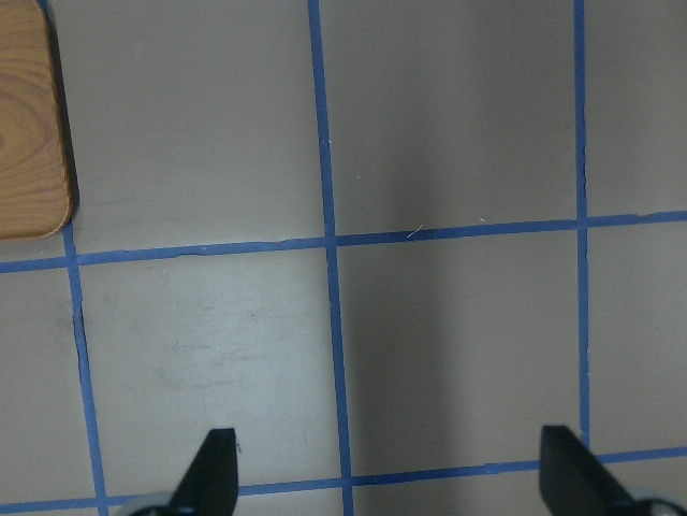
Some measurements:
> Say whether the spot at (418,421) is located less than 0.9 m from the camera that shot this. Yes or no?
yes
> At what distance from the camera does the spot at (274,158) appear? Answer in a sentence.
It's 0.460 m away.
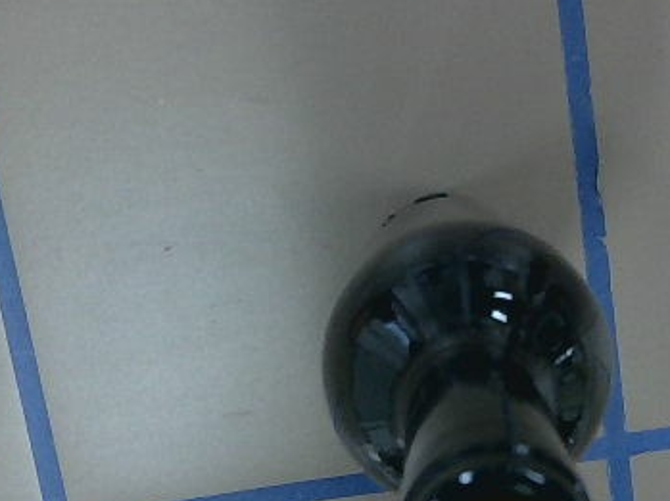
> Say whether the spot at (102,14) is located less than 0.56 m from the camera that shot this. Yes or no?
yes
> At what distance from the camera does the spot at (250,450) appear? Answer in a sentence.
It's 0.383 m away.
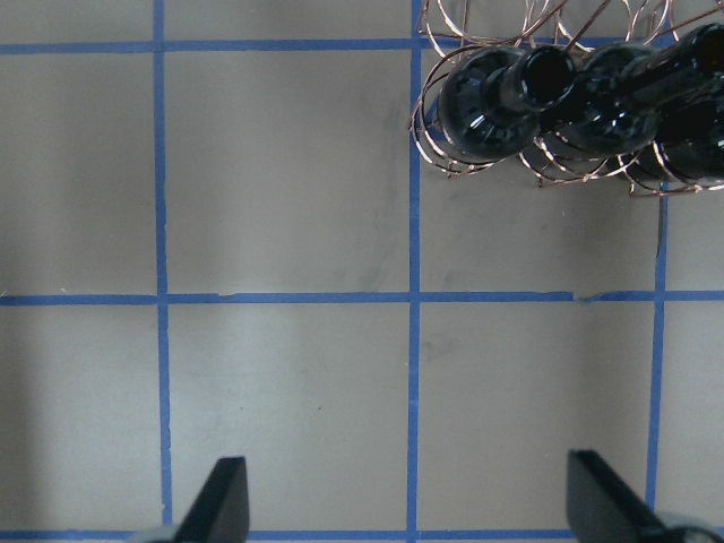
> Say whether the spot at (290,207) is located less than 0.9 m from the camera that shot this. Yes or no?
yes
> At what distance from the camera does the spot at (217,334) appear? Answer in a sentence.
It's 0.510 m away.
